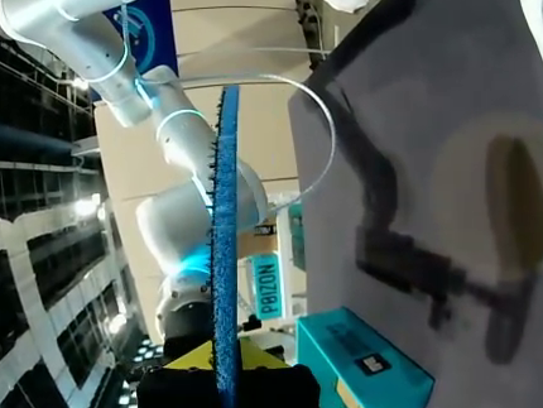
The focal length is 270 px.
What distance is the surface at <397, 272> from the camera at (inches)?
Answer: 17.8in
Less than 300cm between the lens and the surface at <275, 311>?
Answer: yes
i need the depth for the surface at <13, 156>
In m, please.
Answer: 3.343m
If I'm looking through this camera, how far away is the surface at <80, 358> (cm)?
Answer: 413.1cm
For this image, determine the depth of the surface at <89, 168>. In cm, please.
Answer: 592.7cm
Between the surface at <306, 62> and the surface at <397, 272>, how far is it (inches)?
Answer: 83.1in
